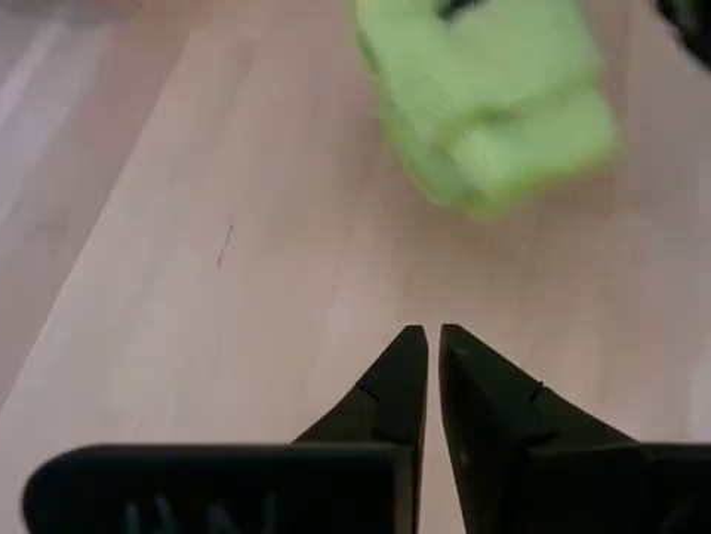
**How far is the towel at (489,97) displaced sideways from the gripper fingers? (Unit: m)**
0.026 m right.

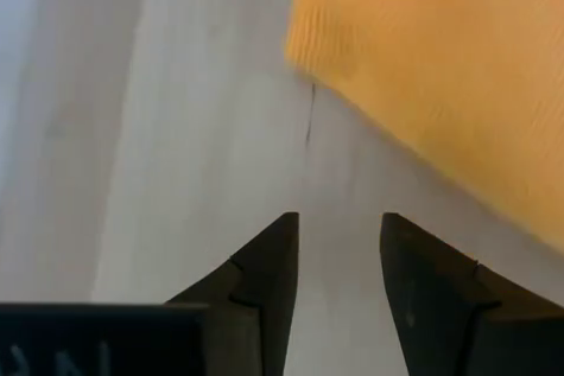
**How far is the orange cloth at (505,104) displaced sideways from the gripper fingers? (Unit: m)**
0.053 m right.

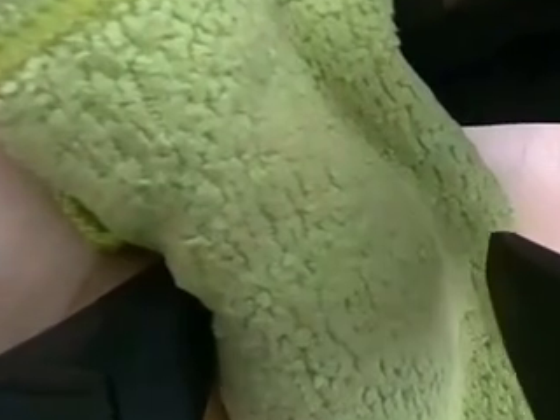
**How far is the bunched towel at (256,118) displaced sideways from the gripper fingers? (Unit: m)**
0.016 m left.

